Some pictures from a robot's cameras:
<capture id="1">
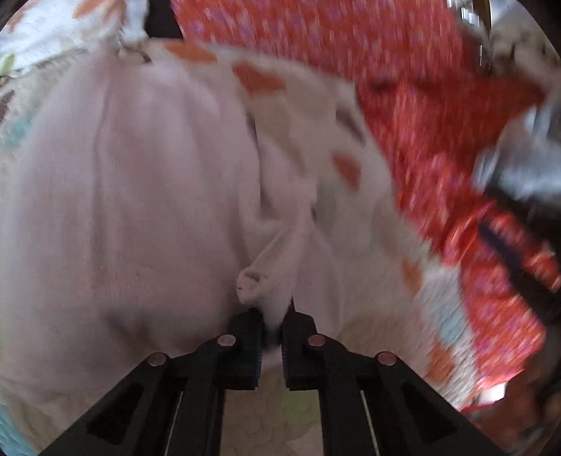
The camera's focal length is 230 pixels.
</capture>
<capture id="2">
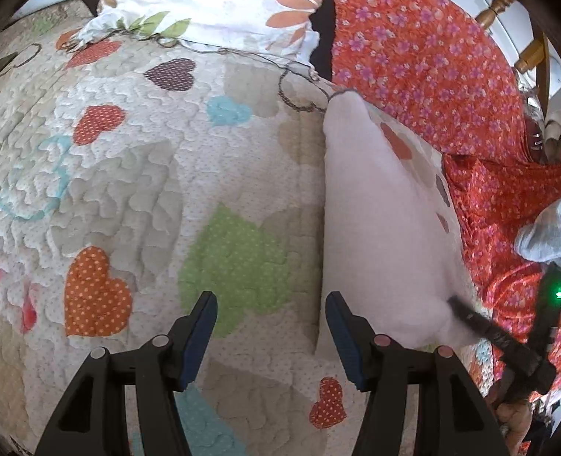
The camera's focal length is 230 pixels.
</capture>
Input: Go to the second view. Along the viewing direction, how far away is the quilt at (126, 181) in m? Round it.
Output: 0.15 m
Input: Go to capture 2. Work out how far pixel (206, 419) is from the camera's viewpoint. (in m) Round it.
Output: 0.10 m
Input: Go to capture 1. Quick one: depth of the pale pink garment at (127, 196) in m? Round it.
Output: 0.12 m
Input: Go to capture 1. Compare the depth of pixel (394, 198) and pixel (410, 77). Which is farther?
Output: pixel (410, 77)
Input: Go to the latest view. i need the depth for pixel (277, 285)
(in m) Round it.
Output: 0.17 m
